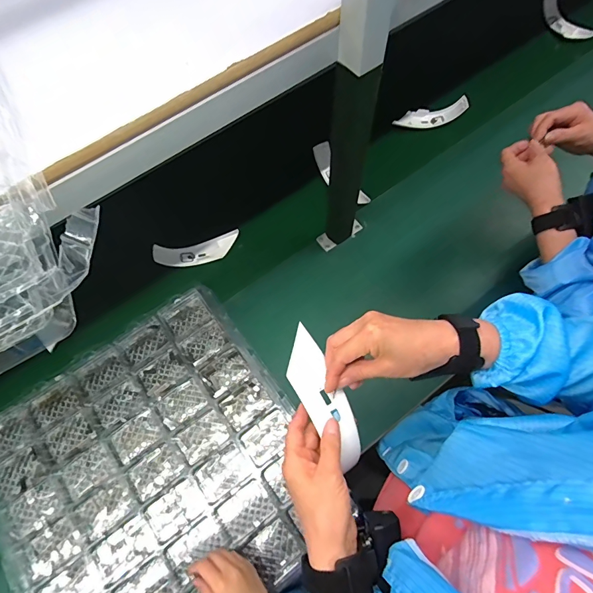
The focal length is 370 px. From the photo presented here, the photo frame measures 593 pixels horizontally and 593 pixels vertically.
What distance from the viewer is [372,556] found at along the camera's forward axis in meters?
0.35

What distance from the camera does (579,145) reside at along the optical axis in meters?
0.62

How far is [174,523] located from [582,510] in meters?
0.60

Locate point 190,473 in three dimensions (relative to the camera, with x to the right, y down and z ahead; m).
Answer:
(-0.182, 0.305, 0.641)

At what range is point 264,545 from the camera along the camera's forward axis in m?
0.60

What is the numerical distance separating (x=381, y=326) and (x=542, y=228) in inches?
13.48

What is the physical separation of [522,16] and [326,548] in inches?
58.18

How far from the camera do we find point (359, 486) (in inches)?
44.31

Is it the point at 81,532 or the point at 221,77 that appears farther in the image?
the point at 81,532

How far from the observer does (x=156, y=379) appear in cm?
70.0

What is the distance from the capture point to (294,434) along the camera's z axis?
0.39 meters

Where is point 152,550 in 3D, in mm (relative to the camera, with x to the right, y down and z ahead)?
(-232, 411, 601)

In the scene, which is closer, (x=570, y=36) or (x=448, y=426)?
(x=448, y=426)

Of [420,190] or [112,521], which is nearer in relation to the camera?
[112,521]

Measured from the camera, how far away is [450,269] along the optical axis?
0.94m

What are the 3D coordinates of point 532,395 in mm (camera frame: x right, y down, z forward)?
(240, 100, 377)

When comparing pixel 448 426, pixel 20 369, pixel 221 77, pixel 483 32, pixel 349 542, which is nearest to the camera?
pixel 349 542

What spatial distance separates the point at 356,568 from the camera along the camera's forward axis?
32.3cm

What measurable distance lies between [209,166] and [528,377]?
0.75m

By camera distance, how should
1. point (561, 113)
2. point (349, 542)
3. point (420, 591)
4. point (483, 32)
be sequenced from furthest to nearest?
point (483, 32) > point (561, 113) > point (349, 542) > point (420, 591)

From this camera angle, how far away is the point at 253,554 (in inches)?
23.46

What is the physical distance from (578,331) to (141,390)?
2.197 feet

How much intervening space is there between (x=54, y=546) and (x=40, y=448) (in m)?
0.16
